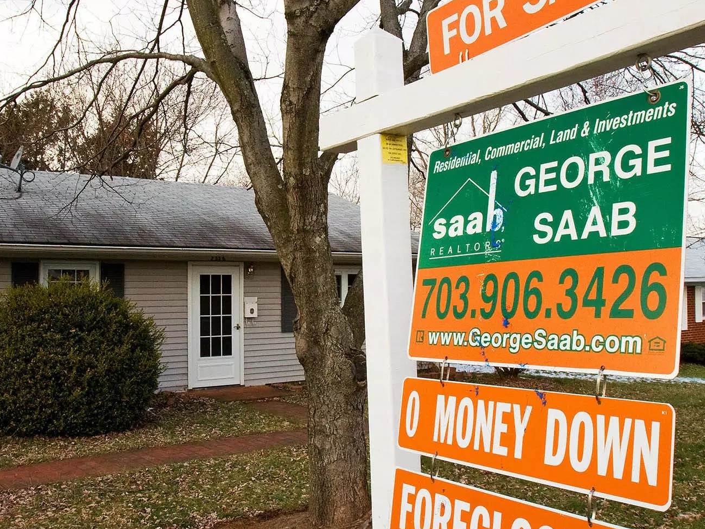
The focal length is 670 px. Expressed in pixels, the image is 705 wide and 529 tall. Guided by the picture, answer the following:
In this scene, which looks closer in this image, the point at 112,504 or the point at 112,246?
the point at 112,504

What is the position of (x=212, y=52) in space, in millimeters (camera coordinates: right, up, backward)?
(-989, 1494, -4660)

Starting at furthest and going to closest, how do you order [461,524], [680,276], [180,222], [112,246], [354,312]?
1. [180,222]
2. [112,246]
3. [354,312]
4. [461,524]
5. [680,276]

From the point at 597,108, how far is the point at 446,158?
50 cm

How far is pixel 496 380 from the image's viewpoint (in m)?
11.8

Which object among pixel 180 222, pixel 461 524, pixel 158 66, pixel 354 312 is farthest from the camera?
pixel 180 222

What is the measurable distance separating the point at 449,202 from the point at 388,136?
0.39 m

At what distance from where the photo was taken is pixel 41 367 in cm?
819

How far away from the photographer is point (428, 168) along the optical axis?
2.24m

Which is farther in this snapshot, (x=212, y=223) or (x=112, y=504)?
(x=212, y=223)

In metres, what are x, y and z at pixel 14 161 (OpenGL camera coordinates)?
(-6.54, 2.00, -12.48)

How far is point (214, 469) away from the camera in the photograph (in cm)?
675

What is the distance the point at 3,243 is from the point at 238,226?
471 cm

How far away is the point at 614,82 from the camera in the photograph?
6483mm

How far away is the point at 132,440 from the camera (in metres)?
8.20

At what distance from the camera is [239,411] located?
1014cm

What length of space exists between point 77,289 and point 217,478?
12.2ft

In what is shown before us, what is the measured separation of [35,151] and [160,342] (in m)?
15.0

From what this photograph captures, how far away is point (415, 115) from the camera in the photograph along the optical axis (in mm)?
2188

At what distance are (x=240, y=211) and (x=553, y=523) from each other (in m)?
13.0

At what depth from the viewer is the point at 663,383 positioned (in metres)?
15.4

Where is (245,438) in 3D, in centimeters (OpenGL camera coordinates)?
(-136, -219, -837)

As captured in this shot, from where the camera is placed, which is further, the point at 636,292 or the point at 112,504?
the point at 112,504
